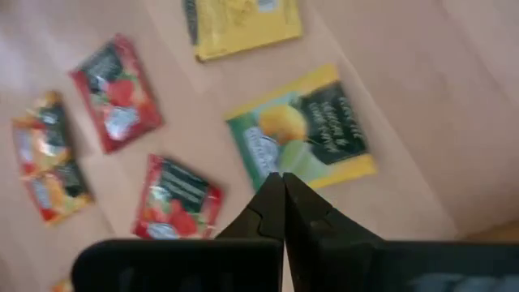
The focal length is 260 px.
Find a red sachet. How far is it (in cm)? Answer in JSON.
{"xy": [109, 76], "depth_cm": 20.5}
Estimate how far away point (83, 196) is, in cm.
23.7
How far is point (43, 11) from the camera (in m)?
0.23
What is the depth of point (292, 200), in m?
0.08
